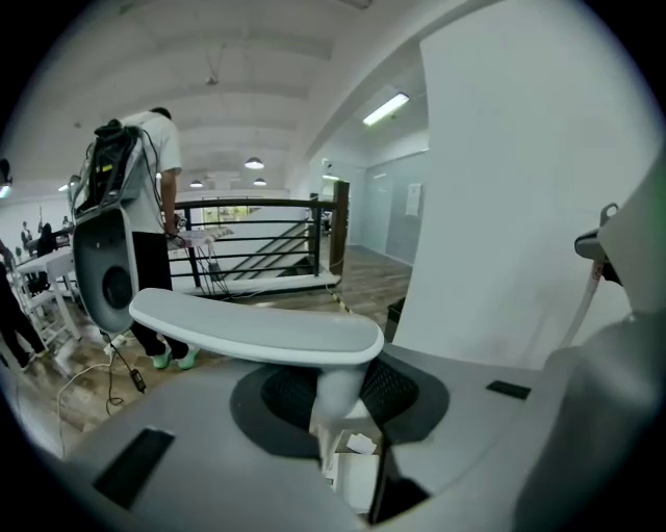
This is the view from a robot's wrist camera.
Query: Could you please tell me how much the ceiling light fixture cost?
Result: I can't tell the light fixture's cost from the photo.
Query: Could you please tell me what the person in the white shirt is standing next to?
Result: A dark railing.
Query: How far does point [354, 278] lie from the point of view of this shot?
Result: 7.5ft
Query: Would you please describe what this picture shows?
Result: A fisheye view of an indoor space with pale grey equipment in the foreground, a person in a white top and dark trousers at the left, a dark railing and a large white wall.
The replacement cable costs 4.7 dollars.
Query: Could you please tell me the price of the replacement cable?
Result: 4.7 dollars.
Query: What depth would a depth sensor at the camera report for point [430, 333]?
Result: 2.3ft
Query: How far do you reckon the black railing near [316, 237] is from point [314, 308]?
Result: 2.7ft
